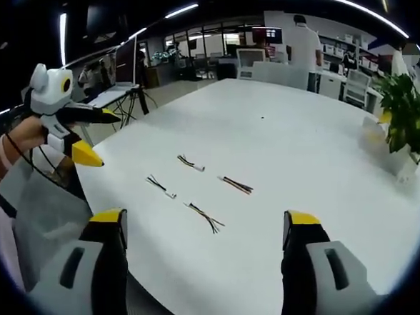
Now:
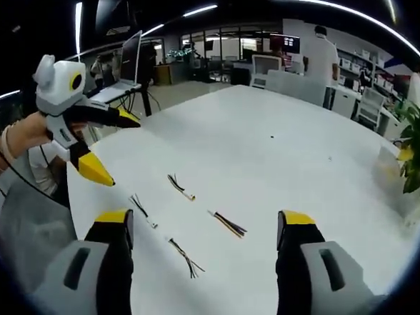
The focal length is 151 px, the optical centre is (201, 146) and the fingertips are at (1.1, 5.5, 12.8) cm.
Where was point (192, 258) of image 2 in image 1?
[211, 216]
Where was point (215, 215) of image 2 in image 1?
[224, 179]
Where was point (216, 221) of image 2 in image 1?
[225, 184]
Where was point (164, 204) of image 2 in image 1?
[179, 178]
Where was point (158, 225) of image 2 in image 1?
[177, 195]
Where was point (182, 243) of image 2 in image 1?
[200, 206]
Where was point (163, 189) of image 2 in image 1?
[176, 167]
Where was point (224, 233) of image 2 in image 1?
[234, 192]
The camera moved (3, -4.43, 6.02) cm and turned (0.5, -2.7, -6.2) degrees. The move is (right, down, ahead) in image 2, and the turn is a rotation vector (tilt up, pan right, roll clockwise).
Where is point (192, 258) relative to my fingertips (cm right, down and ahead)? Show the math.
Match in image 1: (211, 216)
Lens distortion: too large to triangulate
Depth ~ 18.6 cm
Right of the camera ~ -1.4 cm
Down from the camera ~ 17.2 cm
Offset = (right, down, depth) - fingertips = (-1.4, 17.2, 18.6) - (1.1, 5.5, 12.8) = (-2.5, 11.7, 5.8) cm
If I closed now, would that point be between the fingertips? no
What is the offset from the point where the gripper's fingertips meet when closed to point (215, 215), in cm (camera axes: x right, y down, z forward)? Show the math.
Match in image 1: (224, 179)
Lens distortion: too large to triangulate
Depth ~ 25.0 cm
Right of the camera ~ 2.5 cm
Down from the camera ~ 12.3 cm
Offset = (right, down, depth) - fingertips = (2.5, 12.3, 25.0) - (1.1, 5.5, 12.8) = (1.4, 6.8, 12.2) cm
If I closed now, would that point be between the fingertips? no
